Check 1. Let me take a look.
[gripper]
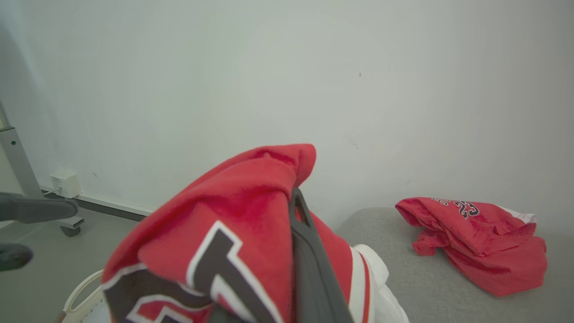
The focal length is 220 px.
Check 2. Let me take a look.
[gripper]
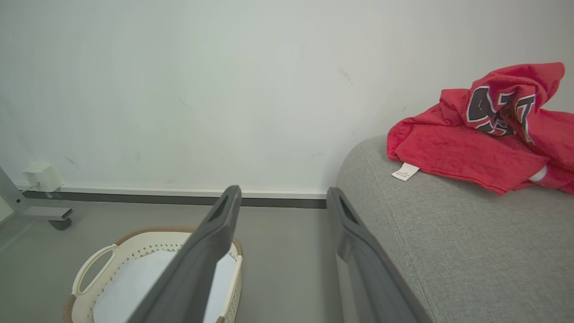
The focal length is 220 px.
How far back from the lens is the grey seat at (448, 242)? The distance between the lens and the grey seat at (448, 242) is 226 millimeters.
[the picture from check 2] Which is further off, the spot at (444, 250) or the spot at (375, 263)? As for the spot at (444, 250) and the spot at (375, 263), the farther away is the spot at (444, 250).
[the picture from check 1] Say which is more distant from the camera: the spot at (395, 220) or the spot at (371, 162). Of the spot at (395, 220) and the spot at (371, 162), the camera is farther from the spot at (371, 162).
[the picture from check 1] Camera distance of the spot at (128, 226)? The image puts the spot at (128, 226) at a depth of 828 millimeters.
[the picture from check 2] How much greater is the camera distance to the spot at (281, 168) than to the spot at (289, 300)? The front-to-back separation from the spot at (289, 300) back to the spot at (281, 168) is 170 millimeters.
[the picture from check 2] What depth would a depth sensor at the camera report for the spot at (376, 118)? Seen from the camera, the spot at (376, 118) lies at a depth of 577 millimeters.
